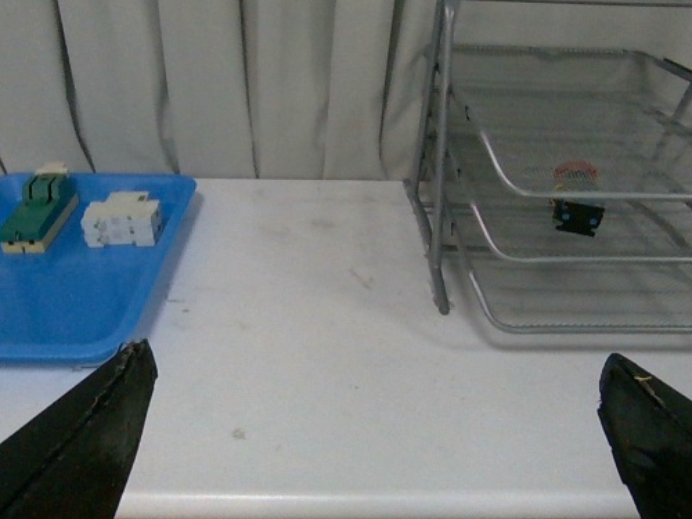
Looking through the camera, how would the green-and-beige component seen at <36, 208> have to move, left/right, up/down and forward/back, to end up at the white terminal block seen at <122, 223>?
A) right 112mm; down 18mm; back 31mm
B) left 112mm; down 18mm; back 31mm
A)
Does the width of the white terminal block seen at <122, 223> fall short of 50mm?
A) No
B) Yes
A)
